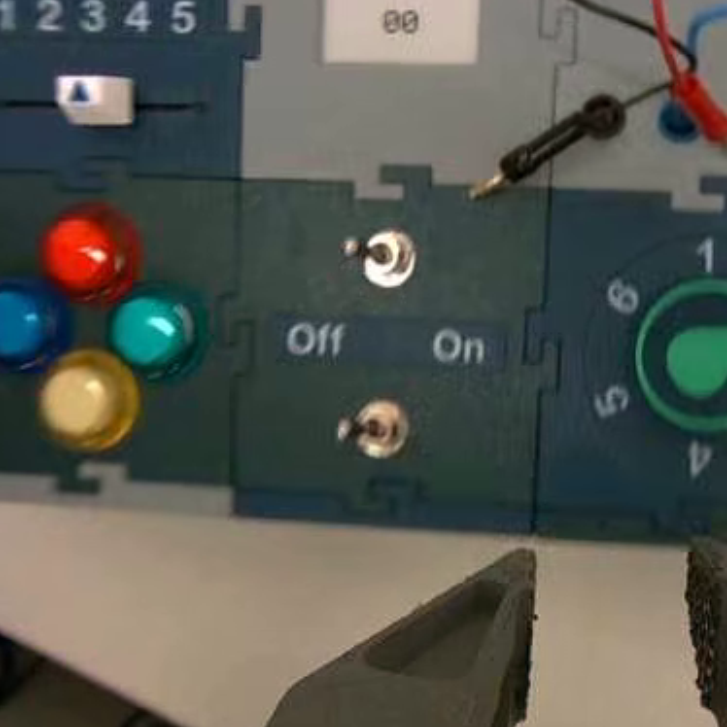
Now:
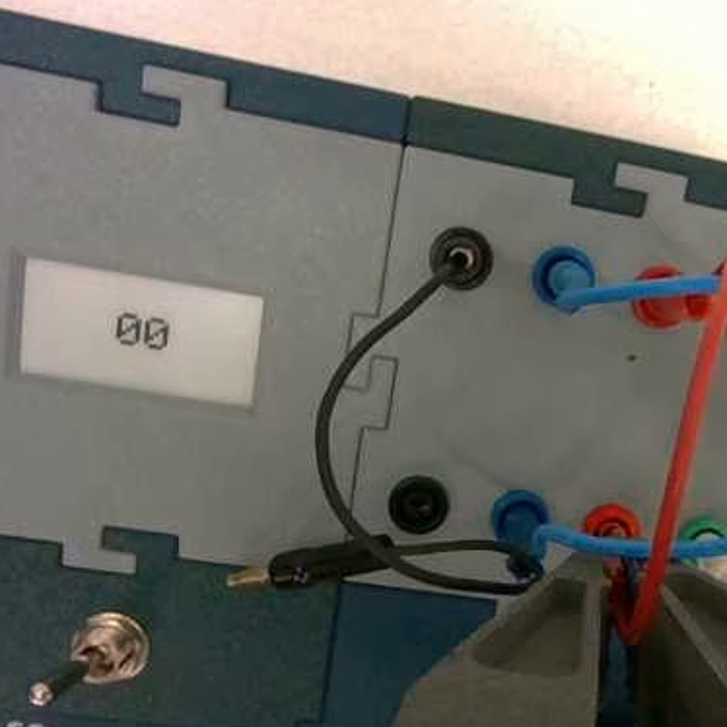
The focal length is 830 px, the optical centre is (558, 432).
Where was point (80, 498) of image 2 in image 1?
[367, 148]
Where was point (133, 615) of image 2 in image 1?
[403, 232]
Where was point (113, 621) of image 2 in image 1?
[390, 238]
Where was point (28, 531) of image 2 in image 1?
[331, 176]
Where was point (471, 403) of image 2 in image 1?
[634, 36]
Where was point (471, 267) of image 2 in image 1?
out of view
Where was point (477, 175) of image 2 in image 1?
out of view
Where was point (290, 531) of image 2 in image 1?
[510, 154]
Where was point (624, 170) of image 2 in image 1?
out of view
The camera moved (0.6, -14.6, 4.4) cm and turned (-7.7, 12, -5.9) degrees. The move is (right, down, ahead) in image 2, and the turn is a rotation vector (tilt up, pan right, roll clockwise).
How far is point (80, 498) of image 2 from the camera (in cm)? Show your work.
In image 1: (367, 148)
Lens distortion: small
Corrected for the turn = (367, 148) rotated by (7.7, -12, 5.9) degrees = (195, -41)
Shift in y = -41 - 498 = -539 px
Pixels from centre = -41 - 432 = -473 px
Depth = (focal length * move down - pixels from centre * move ahead) / shift = (830 * (-14.6) - (-473) * 4.4) / (-539) = (-12118 - (-2081.2)) / (-539) = -10036.8 / (-539) = 18.6 cm
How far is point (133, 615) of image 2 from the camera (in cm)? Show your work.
In image 1: (403, 232)
Lens distortion: small
Corrected for the turn = (403, 232) rotated by (7.7, -12, 5.9) degrees = (232, 65)
Shift in y = 65 - 615 = -550 px
Pixels from centre = 65 - 432 = -367 px
Depth = (focal length * move down - pixels from centre * move ahead) / shift = (830 * (-14.6) - (-367) * 4.4) / (-550) = (-12118 - (-1614.8)) / (-550) = -10503.2 / (-550) = 19.1 cm
